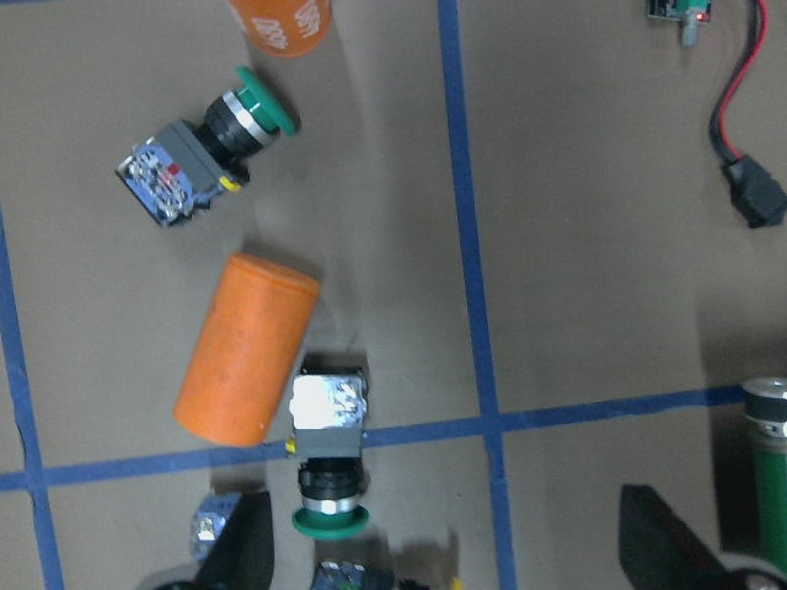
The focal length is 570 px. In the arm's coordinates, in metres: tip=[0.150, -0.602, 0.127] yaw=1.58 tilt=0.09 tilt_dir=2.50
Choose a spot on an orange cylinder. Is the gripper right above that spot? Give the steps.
Orange cylinder: pixel (252, 332)
Spot straight below the gripper: (407, 394)
Error right in the image ≈ -0.072 m
Error up in the image ≈ 0.040 m
Image right, in the arm's axes = (cos(yaw), sin(yaw)) = (cos(1.58), sin(1.58)) = (-0.009, 1.000)
Image up, in the arm's axes = (-sin(yaw), cos(yaw)) = (-1.000, -0.009)
Move = error right * image right + error up * image up = -0.072 * (-0.009, 1.000) + 0.040 * (-1.000, -0.009) = (-0.039, -0.072) m
New position = tip + move = (0.150, -0.602) + (-0.039, -0.072) = (0.111, -0.674) m
Length of the move = sqrt((-0.039)^2 + (-0.072)^2) = 0.082 m
Lined up (within 0.02 m)? 0.082 >= 0.02, so no
